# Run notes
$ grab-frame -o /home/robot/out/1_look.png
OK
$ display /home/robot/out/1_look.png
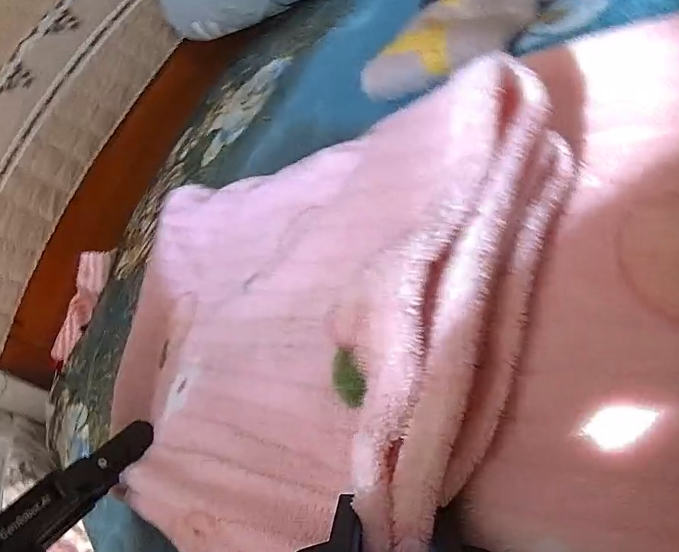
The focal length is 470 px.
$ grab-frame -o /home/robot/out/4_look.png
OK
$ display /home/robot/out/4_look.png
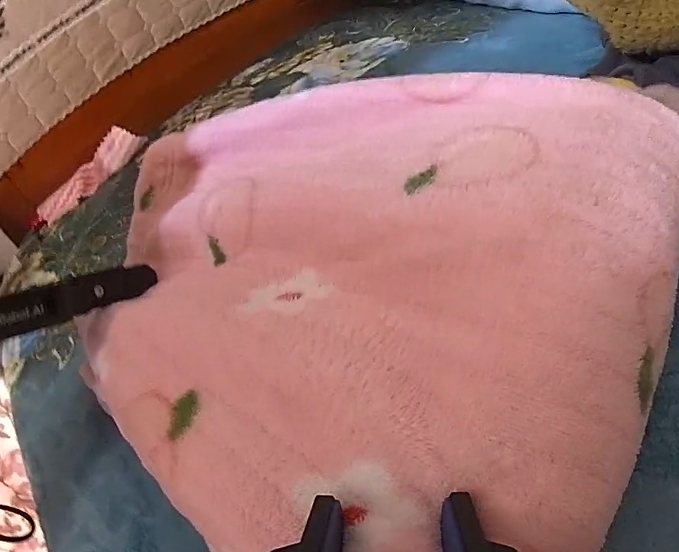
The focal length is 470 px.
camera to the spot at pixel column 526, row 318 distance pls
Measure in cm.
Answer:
12.6 centimetres
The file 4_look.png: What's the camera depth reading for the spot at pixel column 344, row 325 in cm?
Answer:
15.1 centimetres
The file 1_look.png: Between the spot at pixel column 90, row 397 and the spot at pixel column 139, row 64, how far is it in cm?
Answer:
72.4 centimetres
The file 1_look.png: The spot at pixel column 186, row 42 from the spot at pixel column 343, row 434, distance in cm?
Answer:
107.1 centimetres
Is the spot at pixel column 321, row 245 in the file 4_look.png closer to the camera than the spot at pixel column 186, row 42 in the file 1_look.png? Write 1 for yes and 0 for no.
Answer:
1
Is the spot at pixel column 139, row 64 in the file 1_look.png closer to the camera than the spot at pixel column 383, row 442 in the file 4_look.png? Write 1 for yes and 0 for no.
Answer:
0
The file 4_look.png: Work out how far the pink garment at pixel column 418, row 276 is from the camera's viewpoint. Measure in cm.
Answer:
15.4 centimetres
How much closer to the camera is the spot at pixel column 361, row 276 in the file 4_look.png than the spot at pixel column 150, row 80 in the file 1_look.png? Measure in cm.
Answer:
74.1 centimetres
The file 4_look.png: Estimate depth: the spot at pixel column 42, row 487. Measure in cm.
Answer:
25.5 centimetres
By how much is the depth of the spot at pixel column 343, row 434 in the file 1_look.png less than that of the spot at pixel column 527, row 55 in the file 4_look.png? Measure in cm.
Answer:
29.8 centimetres
